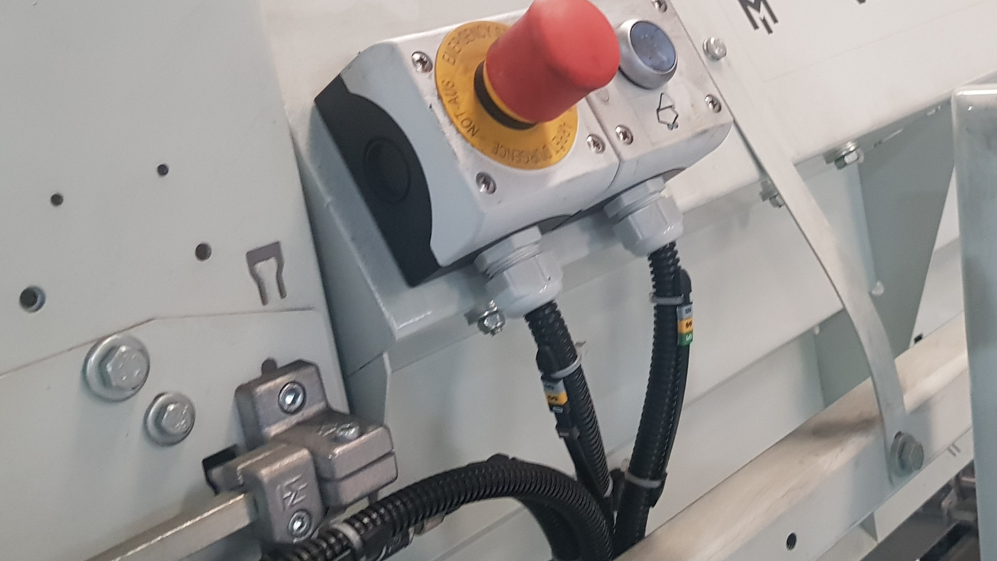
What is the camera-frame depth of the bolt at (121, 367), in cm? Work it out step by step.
Edge pixels: (117, 333), (117, 401)
True size across the view ≈ 2.2 cm
Size in pixels = 401 - 333 = 68 px
Focal length ≈ 1310 px
Distance from the camera = focal length × true size / size in pixels = 1310 × 2.2 / 68 = 42.4 cm
